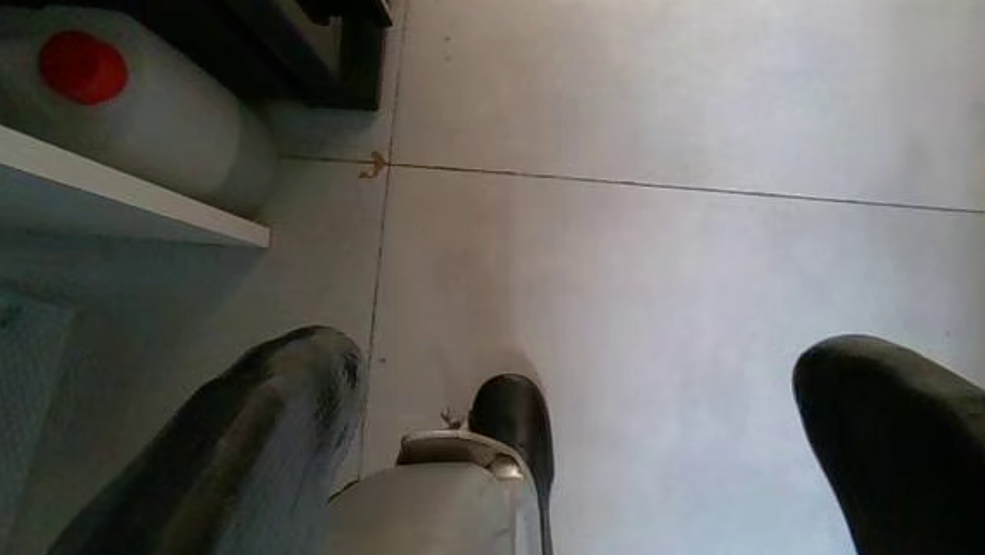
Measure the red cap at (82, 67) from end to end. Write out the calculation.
True size ~ 4.1 cm
Opposite edges: (67, 99), (97, 38)
Apparent size = sqrt((97 - 67)**2 + (99 - 38)**2) = 68 px
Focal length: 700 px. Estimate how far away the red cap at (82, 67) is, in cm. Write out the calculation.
Distance = focal length * true size / apparent size = 700 * 4.1 / 68 = 42.2 cm
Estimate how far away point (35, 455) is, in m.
0.665
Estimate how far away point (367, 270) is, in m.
0.658
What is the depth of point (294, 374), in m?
0.081
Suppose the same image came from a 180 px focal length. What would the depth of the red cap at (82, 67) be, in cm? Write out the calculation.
Distance = focal length * true size / apparent size = 180 * 4.1 / 68 = 10.9 cm
